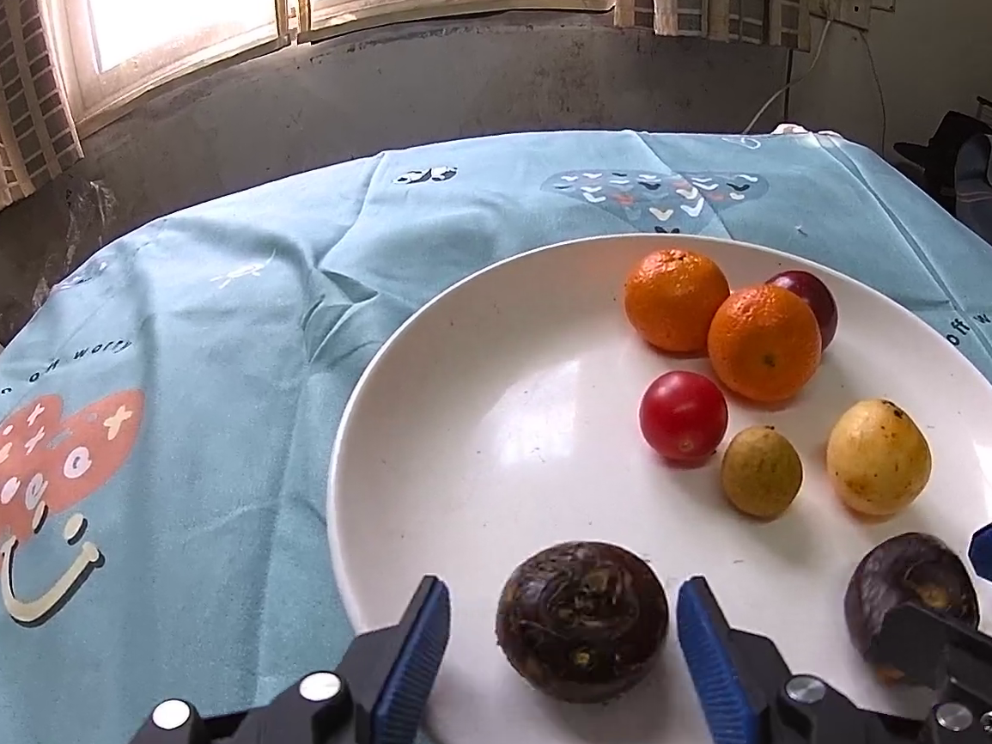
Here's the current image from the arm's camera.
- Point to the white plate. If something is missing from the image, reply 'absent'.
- <476, 388>
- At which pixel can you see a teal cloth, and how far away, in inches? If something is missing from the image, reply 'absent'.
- <158, 320>, 9 inches
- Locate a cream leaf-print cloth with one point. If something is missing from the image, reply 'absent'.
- absent
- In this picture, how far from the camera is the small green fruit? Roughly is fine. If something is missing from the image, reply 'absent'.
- ~6 inches
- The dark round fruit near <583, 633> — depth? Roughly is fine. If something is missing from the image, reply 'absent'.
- ~5 inches
